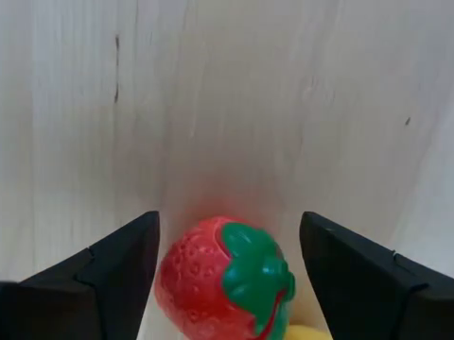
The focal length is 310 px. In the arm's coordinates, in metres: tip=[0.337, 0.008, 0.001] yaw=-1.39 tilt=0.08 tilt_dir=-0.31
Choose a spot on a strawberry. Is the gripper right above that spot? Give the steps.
Strawberry: at (224, 284)
Going straight down, the gripper lands at: (229, 226)
Error right in the image: about -0.004 m
Error up in the image: about -0.007 m
Image right, in the arm's axes = (cos(yaw), sin(yaw)) = (cos(-1.39), sin(-1.39)) = (0.180, -0.984)
Image up, in the arm's axes = (-sin(yaw), cos(yaw)) = (0.984, 0.180)
Move = error right * image right + error up * image up = -0.004 * (0.180, -0.984) + (-0.007) * (0.984, 0.180) = (-0.008, 0.003) m
Target = tip + move = (0.337, 0.008) + (-0.008, 0.003) = (0.329, 0.011) m
Length of the move = sqrt((-0.008)^2 + 0.003^2) = 0.009 m
Lined up (within 0.02 m)? 0.009 < 0.02, so yes
